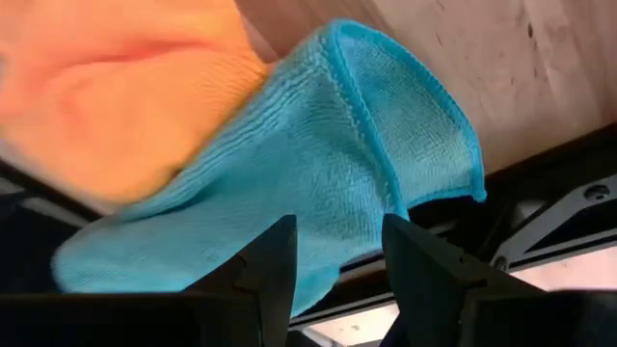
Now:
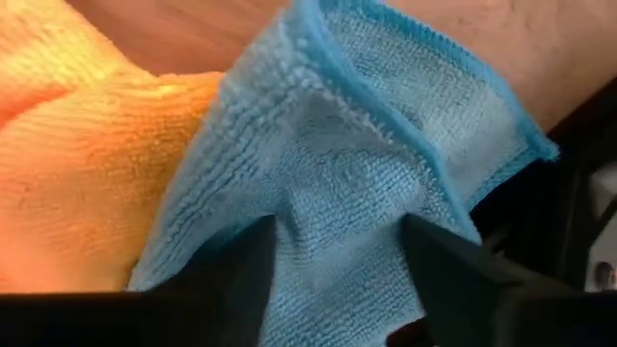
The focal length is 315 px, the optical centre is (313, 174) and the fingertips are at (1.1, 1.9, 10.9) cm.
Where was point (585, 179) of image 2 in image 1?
[513, 207]
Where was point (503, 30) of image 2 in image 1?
[501, 93]
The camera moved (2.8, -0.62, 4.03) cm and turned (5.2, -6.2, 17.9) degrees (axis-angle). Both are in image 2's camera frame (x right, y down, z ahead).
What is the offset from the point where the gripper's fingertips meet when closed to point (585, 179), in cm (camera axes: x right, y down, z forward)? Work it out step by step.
Match in image 1: (513, 207)
Lens distortion: small
Without the rotation = (513, 207) rotated by (-5.2, 6.2, -17.9) degrees = (570, 165)
Disparity in x = 570 − 585 = -15 px
Pixels from centre = 570 − 313 = 257 px
Depth = (focal length × move right − pixels from centre × move ahead) / disparity = (315 × 2.8 − 257 × 4.03) / (-15) = (882 − 1035.71) / (-15) = -153.71 / (-15) = 10.2 cm
Right of the camera = (x − centre x) × depth / focal length = (585 − 313) × 10.2 / 315 = 8.8 cm
Down from the camera = (y − centre y) × depth / focal length = (179 − 174) × 10.2 / 315 = 0.2 cm
From the fingertips = (right, down, depth) − fingertips = (8.8, 0.2, 10.2) − (1.1, 1.9, 10.9) = (7.7, -1.7, -0.7) cm
Would the fingertips close on that exact spot? no
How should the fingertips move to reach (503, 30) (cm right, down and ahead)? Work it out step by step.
Match in image 1: (501, 93)
Lens distortion: small
Without the rotation = (501, 93) rotated by (-5.2, 6.2, -17.9) degrees = (512, 57)
Disparity in y = 57 − 30 = 27 px
Pixels from centre = 57 − 174 = -117 px
Depth = (focal length × move down − pixels from centre × move ahead) / disparity = (315 × (-0.62) − (-117) × 4.03) / 27 = (-195.3 − (-471.51)) / 27 = 276.21 / 27 = 10.2 cm
Right of the camera = (x − centre x) × depth / focal length = (503 − 313) × 10.2 / 315 = 6.2 cm
Down from the camera = (y − centre y) × depth / focal length = (30 − 174) × 10.2 / 315 = -4.7 cm
From the fingertips = (right, down, depth) − fingertips = (6.2, -4.7, 10.2) − (1.1, 1.9, 10.9) = (5.1, -6.6, -0.7) cm
Would the fingertips close on that exact spot? no
